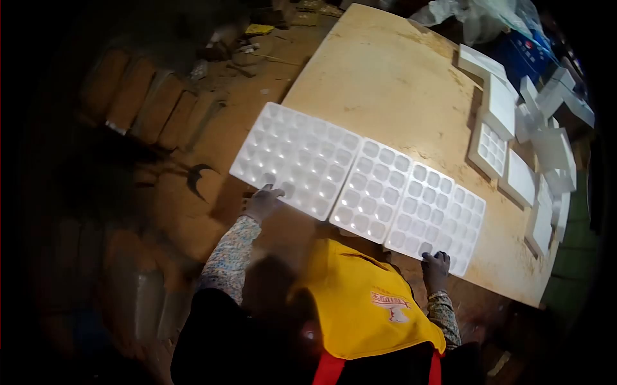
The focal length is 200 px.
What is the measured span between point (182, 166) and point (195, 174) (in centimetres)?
15.4

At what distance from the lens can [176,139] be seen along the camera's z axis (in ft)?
4.657

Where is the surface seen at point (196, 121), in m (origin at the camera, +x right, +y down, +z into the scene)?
(-0.913, -0.565, 1.459)

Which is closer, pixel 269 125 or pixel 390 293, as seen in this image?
pixel 390 293

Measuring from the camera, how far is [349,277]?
1.194 feet

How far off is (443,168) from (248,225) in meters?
0.694

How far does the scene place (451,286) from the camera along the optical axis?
118.5 cm

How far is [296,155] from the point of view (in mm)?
664

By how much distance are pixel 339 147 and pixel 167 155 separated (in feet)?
5.111

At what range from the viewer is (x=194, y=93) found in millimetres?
1304

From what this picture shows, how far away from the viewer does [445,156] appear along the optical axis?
621 mm

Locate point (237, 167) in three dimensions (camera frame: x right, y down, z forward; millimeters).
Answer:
(-228, -69, 672)

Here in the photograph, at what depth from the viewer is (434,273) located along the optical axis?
0.448 meters

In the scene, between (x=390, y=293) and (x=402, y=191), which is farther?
(x=402, y=191)

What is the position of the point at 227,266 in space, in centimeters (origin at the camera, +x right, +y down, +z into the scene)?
(-15.8, 16.9, 37.3)

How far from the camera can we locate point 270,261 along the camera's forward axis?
136.6cm

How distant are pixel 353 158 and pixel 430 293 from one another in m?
0.483

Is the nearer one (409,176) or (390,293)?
(390,293)

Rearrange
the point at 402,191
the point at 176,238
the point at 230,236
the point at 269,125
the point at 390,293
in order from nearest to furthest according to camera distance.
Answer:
the point at 390,293
the point at 230,236
the point at 402,191
the point at 269,125
the point at 176,238

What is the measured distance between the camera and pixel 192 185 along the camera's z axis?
1452 mm

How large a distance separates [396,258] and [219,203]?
4.553ft

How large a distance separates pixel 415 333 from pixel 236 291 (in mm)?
322

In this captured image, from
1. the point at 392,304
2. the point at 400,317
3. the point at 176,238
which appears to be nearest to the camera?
the point at 400,317
